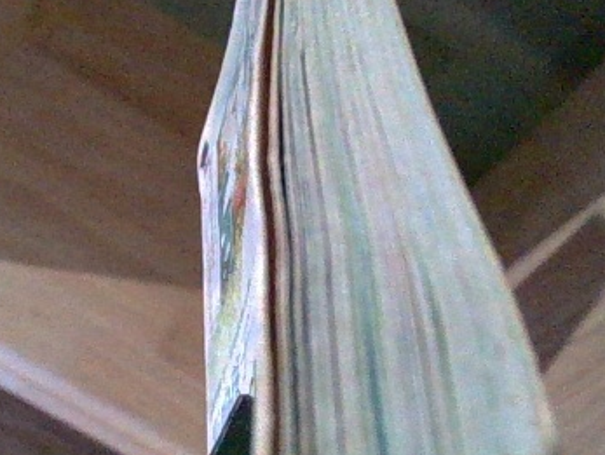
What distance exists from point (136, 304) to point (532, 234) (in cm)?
21.8

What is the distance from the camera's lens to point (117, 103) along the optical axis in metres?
0.420

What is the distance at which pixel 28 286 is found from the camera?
0.318 metres

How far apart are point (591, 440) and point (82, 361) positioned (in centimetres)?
21.3

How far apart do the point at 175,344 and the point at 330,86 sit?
0.886 feet

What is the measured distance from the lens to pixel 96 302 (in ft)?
1.083

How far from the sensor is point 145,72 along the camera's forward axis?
44.9 cm

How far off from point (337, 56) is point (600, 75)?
0.389 metres

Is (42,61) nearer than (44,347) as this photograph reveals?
No

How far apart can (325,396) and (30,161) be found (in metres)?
0.330

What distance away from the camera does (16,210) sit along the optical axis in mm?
339

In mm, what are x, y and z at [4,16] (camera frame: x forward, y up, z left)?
(373, 117, 164)

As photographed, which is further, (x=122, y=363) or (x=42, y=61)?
(x=42, y=61)

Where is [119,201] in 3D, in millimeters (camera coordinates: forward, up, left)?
(374, 14, 100)

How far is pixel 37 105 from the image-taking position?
0.388 metres

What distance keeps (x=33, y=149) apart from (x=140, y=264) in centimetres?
8.8

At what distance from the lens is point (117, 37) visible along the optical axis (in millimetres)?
457

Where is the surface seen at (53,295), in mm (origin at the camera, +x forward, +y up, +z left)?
(321, -33, 119)

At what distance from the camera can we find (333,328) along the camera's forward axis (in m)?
0.074

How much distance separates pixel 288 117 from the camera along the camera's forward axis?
0.274 feet
